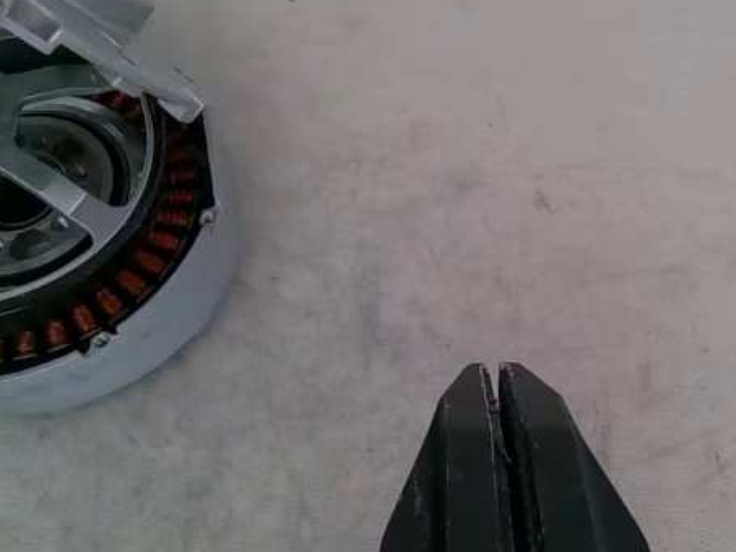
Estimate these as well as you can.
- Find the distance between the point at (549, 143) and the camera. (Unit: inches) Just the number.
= 7.2
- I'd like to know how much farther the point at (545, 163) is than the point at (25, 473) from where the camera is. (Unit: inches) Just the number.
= 1.5
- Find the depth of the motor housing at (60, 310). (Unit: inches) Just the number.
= 5.4
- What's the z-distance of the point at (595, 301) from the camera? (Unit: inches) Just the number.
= 6.4
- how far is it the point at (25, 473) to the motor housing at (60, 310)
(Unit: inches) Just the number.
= 1.4
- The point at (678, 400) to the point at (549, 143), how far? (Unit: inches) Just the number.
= 3.1
